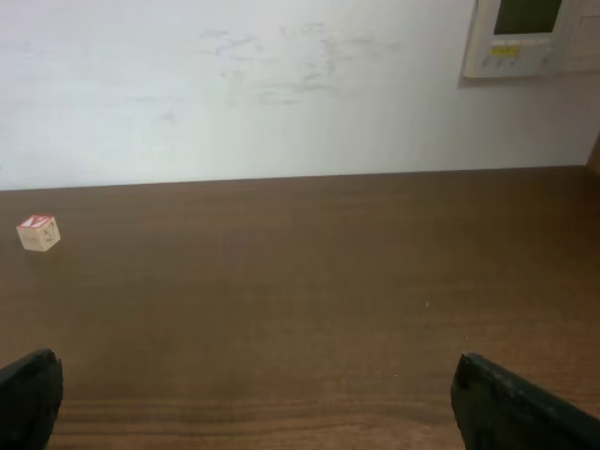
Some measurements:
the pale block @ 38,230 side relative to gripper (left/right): Left
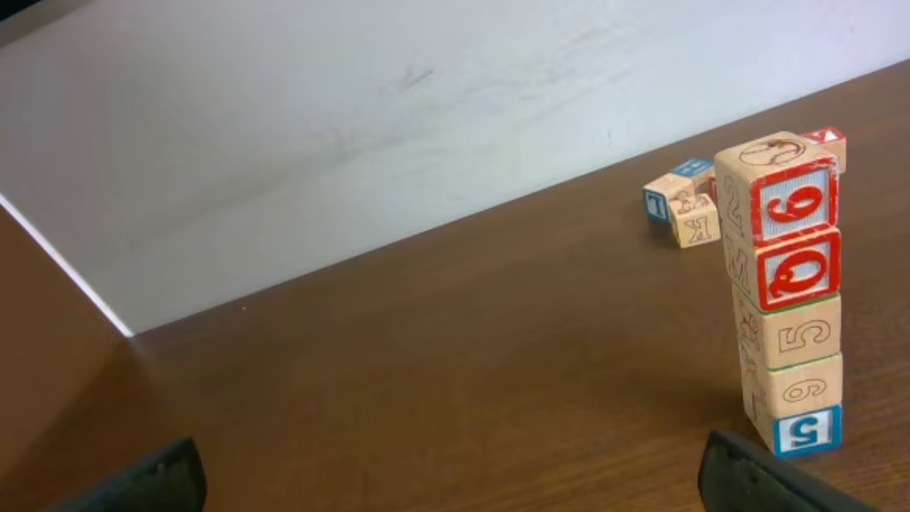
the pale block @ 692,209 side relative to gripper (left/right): Right
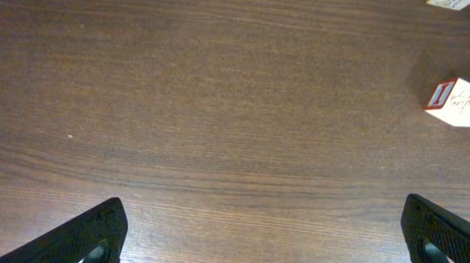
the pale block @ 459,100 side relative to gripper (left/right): Right
